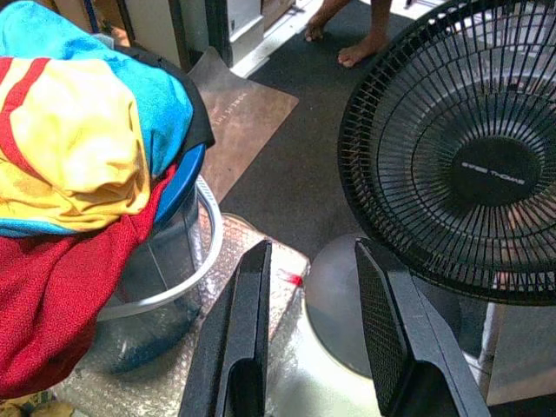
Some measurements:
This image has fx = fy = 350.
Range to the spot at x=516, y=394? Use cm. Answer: 53.1 cm
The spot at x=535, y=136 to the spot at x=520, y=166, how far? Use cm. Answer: 2.9 cm
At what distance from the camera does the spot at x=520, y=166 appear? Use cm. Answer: 33.4 cm
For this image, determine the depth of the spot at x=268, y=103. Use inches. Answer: 41.2 in
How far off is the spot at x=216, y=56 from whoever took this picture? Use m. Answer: 1.067 m
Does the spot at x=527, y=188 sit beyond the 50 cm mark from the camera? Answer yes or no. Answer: No
